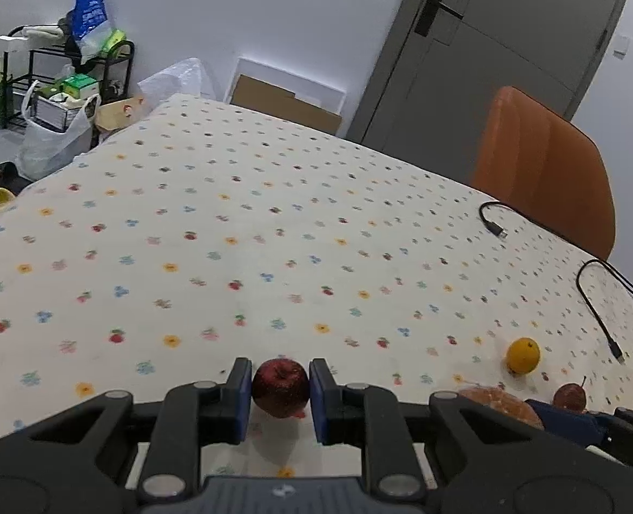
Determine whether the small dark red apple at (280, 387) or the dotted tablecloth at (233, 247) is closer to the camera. The small dark red apple.
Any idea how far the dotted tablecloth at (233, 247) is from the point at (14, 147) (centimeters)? 181cm.
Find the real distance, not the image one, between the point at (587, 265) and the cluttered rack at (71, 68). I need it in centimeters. 184cm.
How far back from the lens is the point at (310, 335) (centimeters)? 21cm.
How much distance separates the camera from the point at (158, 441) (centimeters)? 7cm.
